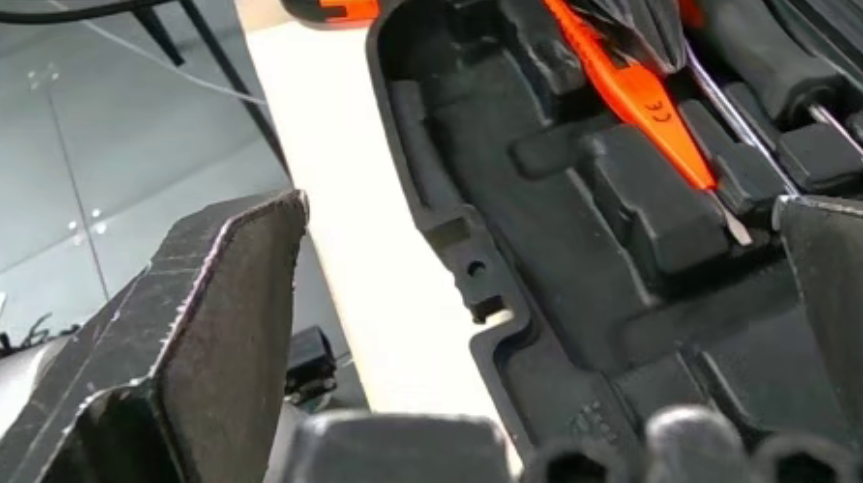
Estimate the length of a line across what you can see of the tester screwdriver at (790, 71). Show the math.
Real size ≈ 2.2 cm
Edges: (761, 101), (810, 52)
Size in pixels = √((810 − 761)² + (101 − 52)²) = 69 px
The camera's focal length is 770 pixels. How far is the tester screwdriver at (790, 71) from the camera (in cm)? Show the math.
Depth = focal length × real size / size in pixels = 770 × 2.2 / 69 = 24.6 cm
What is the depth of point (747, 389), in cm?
17.5
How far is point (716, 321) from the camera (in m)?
0.199
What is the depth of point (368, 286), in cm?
23.0
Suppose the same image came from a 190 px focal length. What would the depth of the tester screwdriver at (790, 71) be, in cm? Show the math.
Depth = focal length × real size / size in pixels = 190 × 2.2 / 69 = 6.1 cm
